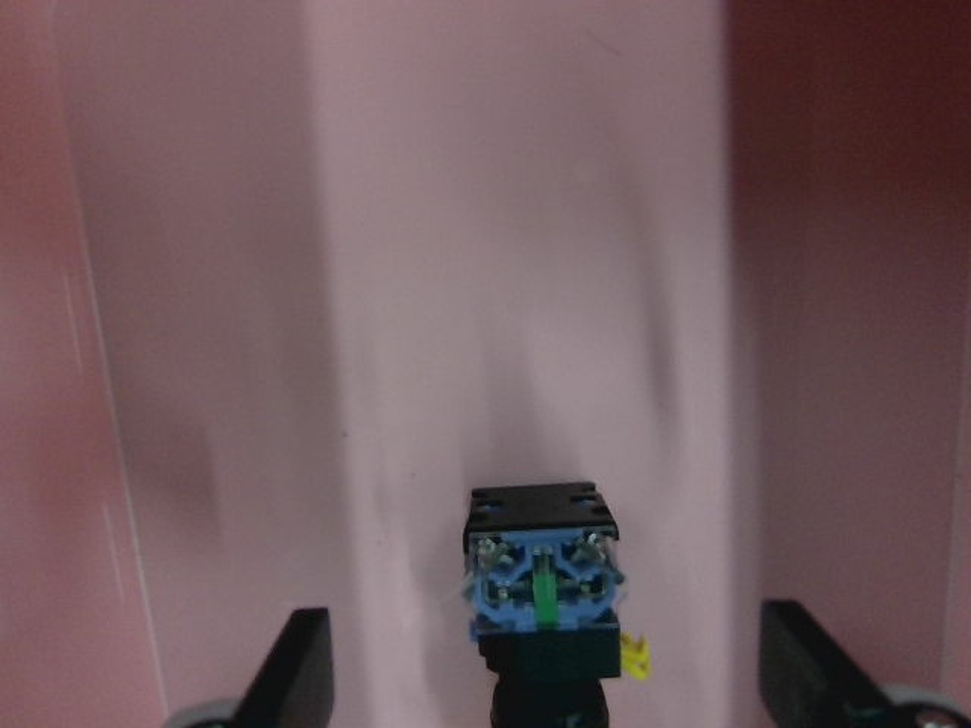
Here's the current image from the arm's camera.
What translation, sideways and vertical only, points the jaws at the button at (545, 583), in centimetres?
Right by 0.1 cm and up by 1.0 cm
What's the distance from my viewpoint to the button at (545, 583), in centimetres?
15.5 cm
